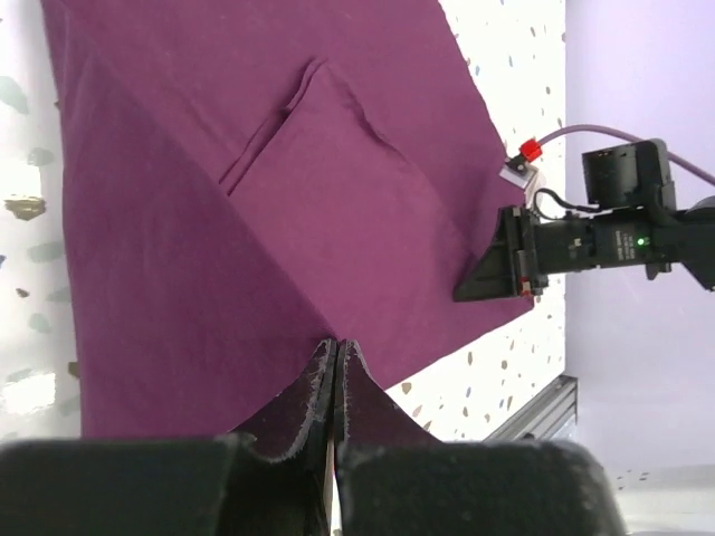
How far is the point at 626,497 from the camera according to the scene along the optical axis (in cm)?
48.1

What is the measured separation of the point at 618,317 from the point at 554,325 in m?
0.114

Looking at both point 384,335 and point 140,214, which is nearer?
point 140,214

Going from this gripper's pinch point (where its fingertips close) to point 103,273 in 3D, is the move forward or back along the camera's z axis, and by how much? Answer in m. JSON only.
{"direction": "forward", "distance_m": 0.083}

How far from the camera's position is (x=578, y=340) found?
815mm

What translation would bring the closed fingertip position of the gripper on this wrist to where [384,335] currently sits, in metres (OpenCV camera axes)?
(0.028, 0.039, 0.286)

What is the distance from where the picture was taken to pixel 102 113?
0.226 meters

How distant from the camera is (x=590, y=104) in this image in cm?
72.5

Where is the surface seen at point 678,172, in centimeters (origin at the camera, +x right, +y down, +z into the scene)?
(47.9, -15.1, 65.7)

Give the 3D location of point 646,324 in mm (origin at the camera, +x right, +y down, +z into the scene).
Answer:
(476, 89, 728)

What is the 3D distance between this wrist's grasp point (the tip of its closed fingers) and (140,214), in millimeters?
141

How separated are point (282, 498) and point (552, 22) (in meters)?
0.799

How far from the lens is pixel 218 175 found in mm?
307

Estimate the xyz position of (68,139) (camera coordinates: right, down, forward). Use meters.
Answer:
(-0.160, -0.071, 0.232)

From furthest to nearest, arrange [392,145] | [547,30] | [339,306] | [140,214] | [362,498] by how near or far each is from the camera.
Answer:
[547,30] > [392,145] > [339,306] > [140,214] > [362,498]

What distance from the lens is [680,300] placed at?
0.688 meters

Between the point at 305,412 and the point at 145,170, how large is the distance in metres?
0.189

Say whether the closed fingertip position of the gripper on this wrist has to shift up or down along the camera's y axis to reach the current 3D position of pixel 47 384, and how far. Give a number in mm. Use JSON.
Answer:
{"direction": "down", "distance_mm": 41}

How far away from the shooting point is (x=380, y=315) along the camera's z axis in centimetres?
42.9

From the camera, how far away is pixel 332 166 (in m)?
0.378

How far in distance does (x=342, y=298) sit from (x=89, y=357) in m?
0.206

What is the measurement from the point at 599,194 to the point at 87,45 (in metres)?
0.424

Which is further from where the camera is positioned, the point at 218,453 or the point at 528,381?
the point at 528,381

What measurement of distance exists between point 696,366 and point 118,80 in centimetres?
84.4

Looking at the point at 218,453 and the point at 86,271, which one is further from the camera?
the point at 86,271

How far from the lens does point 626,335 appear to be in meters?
0.754

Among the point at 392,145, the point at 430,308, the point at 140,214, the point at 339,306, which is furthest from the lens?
the point at 430,308
